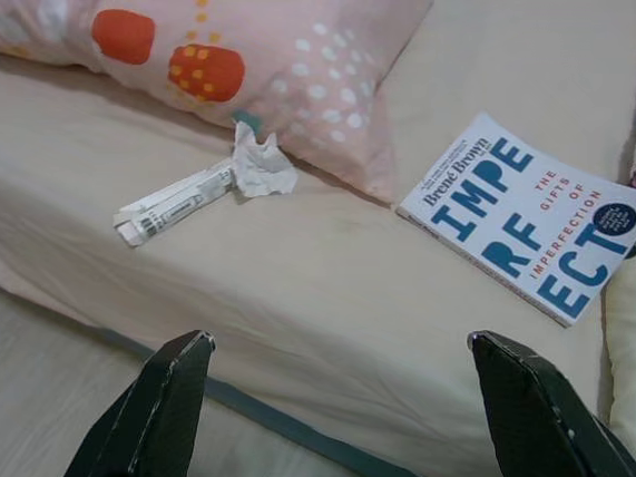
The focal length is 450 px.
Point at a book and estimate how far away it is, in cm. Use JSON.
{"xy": [531, 215], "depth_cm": 46.4}
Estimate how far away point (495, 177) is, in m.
0.483
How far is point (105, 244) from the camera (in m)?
0.433
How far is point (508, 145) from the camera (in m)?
0.494
